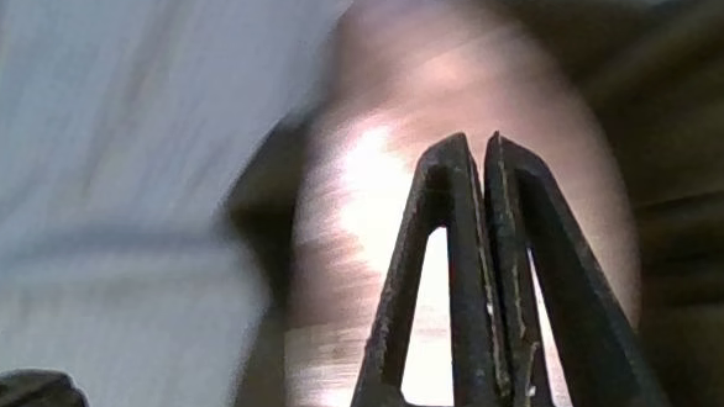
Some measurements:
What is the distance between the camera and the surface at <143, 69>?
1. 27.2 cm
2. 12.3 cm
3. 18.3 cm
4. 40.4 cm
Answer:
1. 27.2 cm
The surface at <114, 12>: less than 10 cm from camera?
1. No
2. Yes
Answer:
1. No
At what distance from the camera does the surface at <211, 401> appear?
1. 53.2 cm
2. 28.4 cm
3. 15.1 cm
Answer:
2. 28.4 cm
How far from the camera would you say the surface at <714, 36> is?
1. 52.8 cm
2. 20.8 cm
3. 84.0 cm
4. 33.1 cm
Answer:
2. 20.8 cm
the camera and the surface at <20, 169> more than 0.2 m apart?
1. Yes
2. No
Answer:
1. Yes
